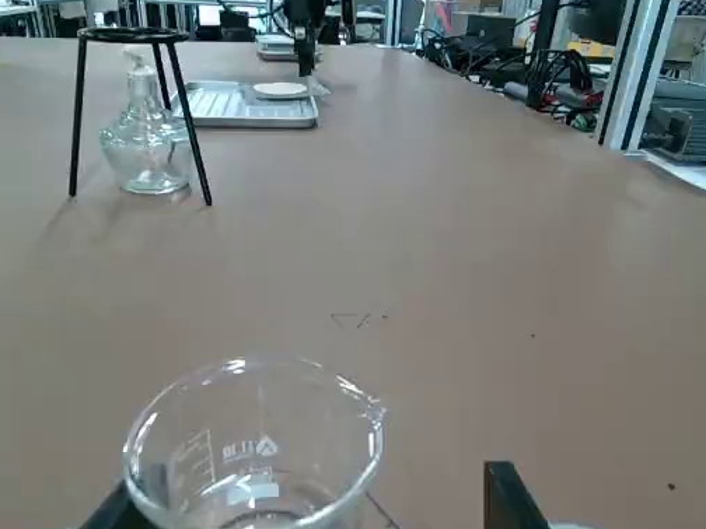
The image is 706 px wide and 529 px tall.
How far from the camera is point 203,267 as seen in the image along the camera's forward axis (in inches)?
13.77

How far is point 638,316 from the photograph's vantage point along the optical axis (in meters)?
0.322

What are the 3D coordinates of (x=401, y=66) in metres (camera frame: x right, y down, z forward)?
(0.114, -0.468, 1.286)

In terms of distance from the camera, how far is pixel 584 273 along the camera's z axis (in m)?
0.370

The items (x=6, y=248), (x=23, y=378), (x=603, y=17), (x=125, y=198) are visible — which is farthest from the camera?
(x=603, y=17)

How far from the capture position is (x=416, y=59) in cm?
141.6

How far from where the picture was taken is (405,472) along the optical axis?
208mm

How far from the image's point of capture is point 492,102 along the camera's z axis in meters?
0.933

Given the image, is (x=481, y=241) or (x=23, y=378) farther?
(x=481, y=241)

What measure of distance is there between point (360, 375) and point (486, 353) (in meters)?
0.070

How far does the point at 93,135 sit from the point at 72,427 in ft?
1.604

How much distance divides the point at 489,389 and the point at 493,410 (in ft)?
0.050

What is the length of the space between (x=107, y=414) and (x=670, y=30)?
665mm

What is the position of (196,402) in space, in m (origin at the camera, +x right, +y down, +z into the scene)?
(-0.042, 0.037, 0.145)

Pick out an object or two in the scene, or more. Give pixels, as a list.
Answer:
- beaker (254,490)

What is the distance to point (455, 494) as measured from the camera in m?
0.200

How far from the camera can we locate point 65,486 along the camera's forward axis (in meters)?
0.195

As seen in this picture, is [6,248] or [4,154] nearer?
[6,248]
